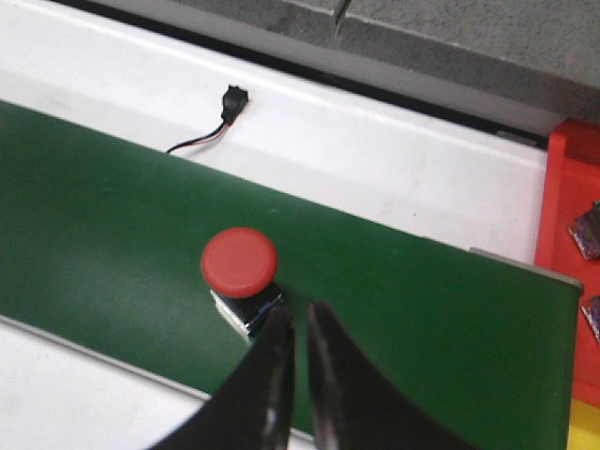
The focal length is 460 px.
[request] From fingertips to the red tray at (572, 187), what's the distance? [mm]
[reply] 393 mm
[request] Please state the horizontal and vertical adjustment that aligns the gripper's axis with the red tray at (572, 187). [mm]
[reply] right 248 mm / down 53 mm
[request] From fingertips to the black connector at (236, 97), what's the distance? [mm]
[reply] 362 mm
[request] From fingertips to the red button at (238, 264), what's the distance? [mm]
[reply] 107 mm
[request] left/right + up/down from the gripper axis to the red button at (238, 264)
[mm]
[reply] left 30 mm / down 28 mm
